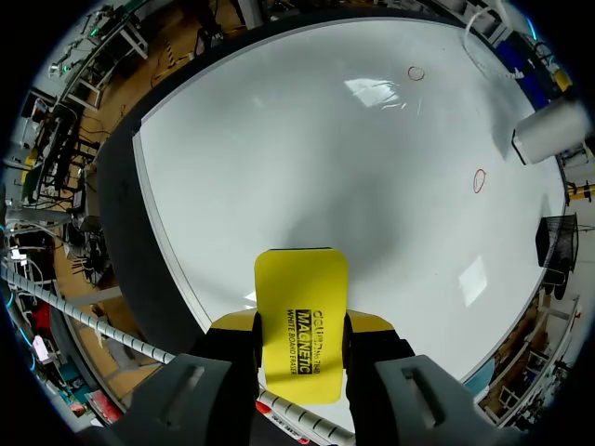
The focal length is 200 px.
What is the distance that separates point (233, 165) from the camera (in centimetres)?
17.2

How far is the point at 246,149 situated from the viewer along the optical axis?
0.172m

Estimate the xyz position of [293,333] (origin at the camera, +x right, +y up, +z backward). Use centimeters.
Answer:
(-0.5, -5.4, -9.0)

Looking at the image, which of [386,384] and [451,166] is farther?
[451,166]

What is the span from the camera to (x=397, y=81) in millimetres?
166

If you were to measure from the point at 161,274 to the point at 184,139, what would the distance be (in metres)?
0.153

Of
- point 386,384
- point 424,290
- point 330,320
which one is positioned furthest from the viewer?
point 424,290

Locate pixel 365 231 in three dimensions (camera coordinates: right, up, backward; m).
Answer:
(0.055, -0.004, -0.164)

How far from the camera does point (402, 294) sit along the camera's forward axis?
0.160m

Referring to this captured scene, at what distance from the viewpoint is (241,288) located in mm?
167

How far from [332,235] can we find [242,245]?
8.0 cm

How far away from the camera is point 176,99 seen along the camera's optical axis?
0.181 metres

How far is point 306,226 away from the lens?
166 mm

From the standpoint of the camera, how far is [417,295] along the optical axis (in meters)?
0.159

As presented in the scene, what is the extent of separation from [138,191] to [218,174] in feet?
0.400

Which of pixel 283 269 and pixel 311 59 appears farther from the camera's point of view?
pixel 311 59

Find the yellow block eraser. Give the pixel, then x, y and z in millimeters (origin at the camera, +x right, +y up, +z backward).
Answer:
(300, 293), at (-1, -32, -92)
